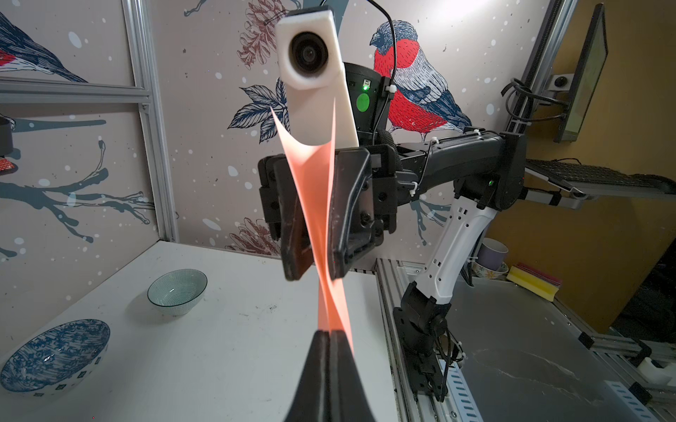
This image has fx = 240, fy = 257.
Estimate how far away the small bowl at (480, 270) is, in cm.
80.7
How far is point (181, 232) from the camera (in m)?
0.838
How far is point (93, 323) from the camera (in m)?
0.433
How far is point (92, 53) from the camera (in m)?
0.531
